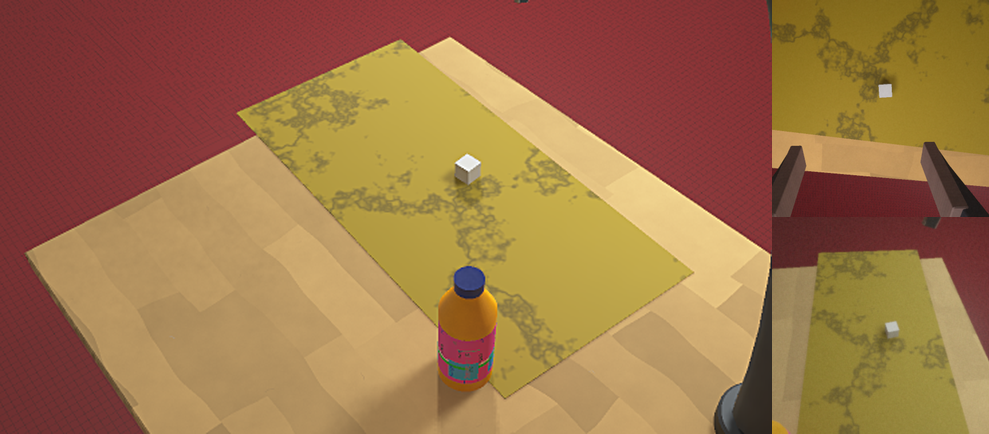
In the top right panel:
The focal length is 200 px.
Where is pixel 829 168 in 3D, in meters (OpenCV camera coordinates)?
(-0.111, 0.129, 0.415)

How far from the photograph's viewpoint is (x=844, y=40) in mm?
368

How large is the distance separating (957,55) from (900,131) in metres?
0.177

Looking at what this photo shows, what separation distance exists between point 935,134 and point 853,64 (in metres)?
0.210

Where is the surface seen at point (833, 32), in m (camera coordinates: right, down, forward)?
(-0.089, -0.144, 0.366)

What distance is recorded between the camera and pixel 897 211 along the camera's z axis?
1.191 metres

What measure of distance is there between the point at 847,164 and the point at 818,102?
0.474ft

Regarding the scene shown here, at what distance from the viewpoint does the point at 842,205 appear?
119.9cm

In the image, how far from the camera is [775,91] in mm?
389

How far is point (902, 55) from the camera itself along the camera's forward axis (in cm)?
37.0

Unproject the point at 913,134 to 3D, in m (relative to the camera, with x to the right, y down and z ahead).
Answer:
(0.065, 0.052, 0.395)

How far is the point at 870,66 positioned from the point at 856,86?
0.157 feet

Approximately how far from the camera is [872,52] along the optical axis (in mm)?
370

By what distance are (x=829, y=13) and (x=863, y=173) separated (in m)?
0.328

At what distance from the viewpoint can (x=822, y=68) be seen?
37.8cm

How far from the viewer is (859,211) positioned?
120.1cm

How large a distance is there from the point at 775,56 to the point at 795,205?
115.3 centimetres

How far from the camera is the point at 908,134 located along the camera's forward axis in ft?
1.298
